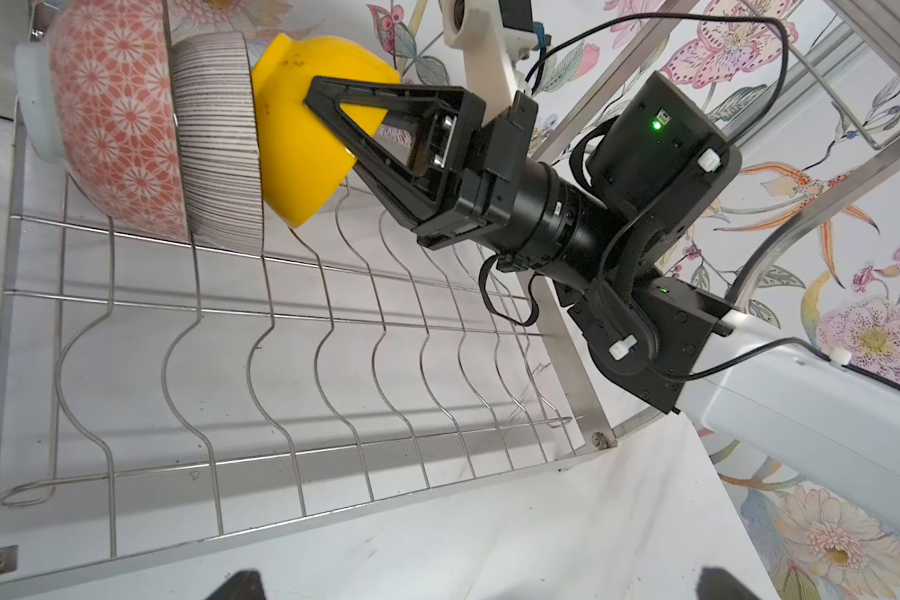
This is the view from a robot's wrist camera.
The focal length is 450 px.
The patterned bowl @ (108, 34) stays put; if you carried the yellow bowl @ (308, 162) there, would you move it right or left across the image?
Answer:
left
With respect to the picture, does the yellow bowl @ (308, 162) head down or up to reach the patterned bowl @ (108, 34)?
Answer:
up
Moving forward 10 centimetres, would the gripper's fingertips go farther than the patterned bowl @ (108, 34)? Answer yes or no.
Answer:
no
